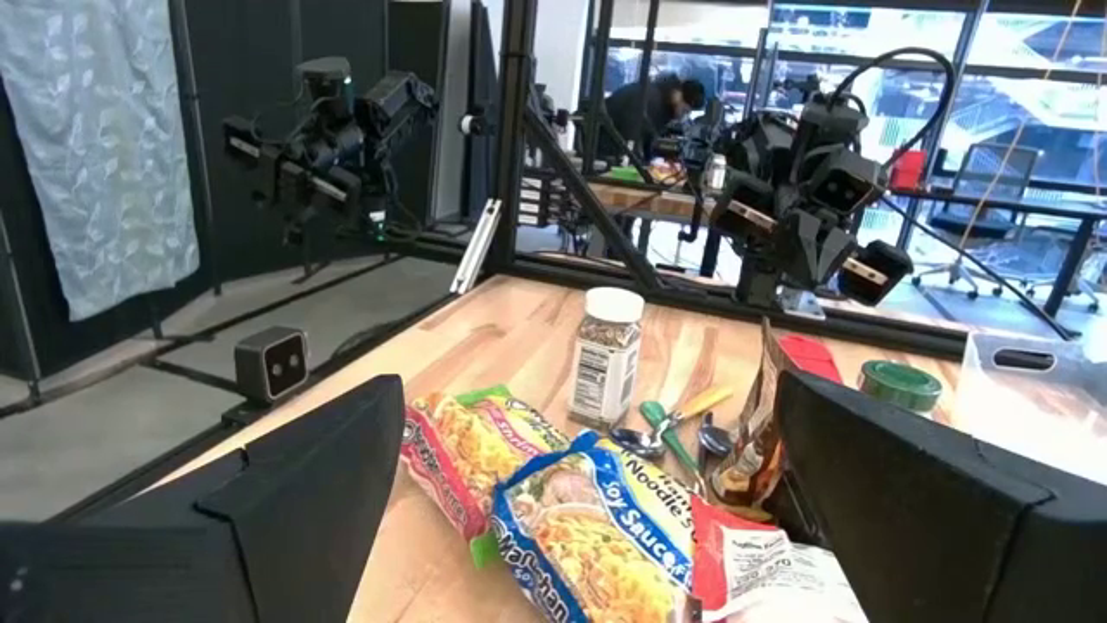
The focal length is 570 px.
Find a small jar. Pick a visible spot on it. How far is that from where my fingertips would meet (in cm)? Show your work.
Where the fingertips would meet: at (606, 404), depth ≈ 10.9 cm
Small jar: at (609, 331), depth ≈ 42.3 cm
Forward = object depth - fingertip depth = 42.3 - 10.9 = 31.4 cm
Right of the fingertips ≈ 3.3 cm
Down from the fingertips ≈ -0.1 cm
Straight-line distance = sqrt(forward^2 + right^2 + down^2) = sqrt(31.4^2 + 3.3^2 + (-0.1)^2) = 31.6 cm
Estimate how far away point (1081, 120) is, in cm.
381.2
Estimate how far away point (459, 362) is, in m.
0.538
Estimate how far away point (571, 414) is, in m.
0.462
